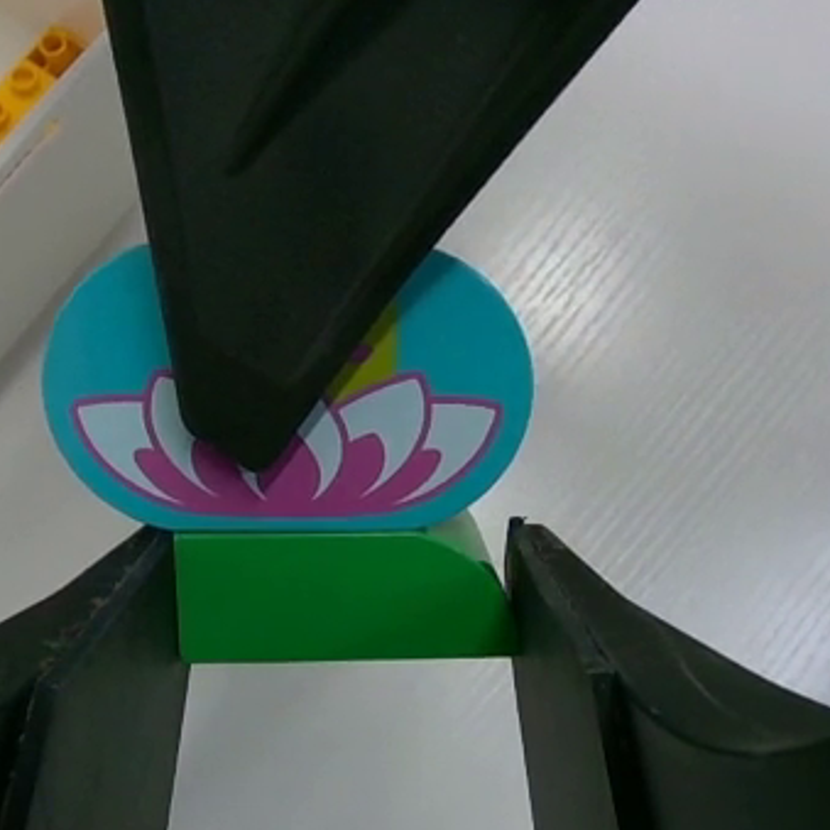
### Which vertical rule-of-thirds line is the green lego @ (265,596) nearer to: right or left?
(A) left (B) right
(A)

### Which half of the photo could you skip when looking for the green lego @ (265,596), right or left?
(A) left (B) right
(B)

